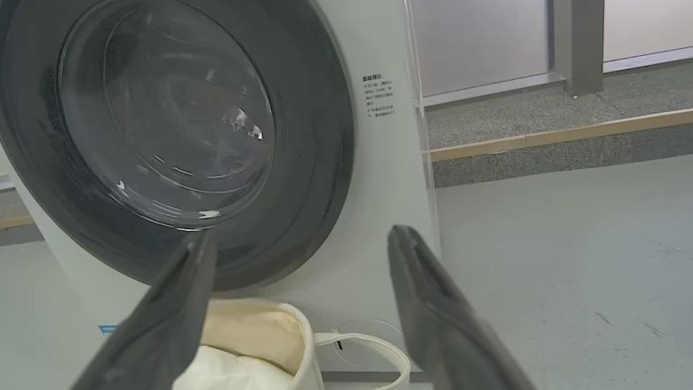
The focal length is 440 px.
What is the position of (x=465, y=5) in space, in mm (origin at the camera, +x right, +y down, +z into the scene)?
(328, -528, 1232)

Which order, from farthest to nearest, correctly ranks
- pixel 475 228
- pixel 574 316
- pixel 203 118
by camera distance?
pixel 475 228 → pixel 574 316 → pixel 203 118

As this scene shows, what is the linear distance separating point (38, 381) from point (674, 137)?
1.523 metres

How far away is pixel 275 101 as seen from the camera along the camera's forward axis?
18.32 inches

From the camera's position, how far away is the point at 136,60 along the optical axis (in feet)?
1.738

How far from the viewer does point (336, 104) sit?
440 millimetres

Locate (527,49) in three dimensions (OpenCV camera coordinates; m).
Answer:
(0.511, -0.416, 1.280)

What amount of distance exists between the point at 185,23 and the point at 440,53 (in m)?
0.966

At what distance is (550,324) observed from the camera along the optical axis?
2.461 ft

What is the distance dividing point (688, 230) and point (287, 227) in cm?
80.1

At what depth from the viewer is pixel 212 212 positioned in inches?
23.83

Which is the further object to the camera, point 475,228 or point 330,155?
point 475,228

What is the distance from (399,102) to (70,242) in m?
0.544

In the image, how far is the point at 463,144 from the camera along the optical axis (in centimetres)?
115.3

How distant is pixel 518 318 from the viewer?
2.533ft

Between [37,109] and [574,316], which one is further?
[574,316]

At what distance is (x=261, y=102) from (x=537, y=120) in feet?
2.865

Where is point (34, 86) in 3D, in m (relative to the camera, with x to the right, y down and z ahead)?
(-0.397, -0.138, 0.509)

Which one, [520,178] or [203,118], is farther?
[520,178]

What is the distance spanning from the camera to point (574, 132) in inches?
43.46

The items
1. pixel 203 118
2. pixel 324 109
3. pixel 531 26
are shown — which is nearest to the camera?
pixel 324 109

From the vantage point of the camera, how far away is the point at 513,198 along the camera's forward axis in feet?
3.575

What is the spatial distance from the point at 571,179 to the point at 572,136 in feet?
0.341
